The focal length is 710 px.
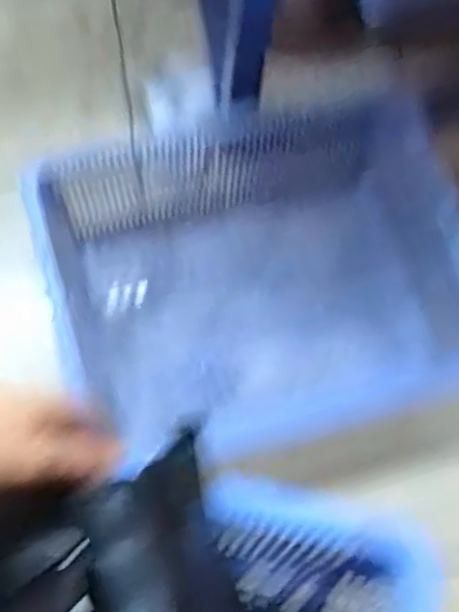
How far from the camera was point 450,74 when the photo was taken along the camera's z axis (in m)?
0.973

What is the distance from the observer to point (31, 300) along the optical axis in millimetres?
969

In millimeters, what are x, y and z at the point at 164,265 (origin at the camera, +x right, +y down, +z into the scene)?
(-86, -54, 929)

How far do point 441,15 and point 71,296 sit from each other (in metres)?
0.605

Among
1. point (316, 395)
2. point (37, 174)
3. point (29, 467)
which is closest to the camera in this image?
point (29, 467)

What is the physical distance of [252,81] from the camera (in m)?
0.860

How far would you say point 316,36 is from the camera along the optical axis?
95.5cm

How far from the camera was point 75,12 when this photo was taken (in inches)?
43.00

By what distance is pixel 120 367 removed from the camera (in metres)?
0.883

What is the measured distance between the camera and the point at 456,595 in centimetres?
82.0

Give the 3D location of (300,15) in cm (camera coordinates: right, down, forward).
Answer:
(9.2, -38.0, 93.0)

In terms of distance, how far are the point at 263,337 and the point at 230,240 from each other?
13.8 centimetres

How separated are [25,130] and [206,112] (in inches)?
12.50

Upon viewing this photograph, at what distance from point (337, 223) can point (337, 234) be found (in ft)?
0.048

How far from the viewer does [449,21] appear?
0.940m

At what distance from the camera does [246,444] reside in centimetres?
86.0

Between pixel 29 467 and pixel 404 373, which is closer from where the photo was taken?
pixel 29 467

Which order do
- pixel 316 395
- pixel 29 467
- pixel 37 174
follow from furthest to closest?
pixel 316 395
pixel 37 174
pixel 29 467

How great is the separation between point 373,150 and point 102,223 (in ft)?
1.247

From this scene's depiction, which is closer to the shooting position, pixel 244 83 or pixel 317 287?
pixel 244 83

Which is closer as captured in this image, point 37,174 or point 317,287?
point 37,174

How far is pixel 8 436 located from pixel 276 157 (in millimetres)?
675

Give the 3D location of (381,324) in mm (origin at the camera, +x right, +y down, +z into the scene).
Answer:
(203, 25, 947)
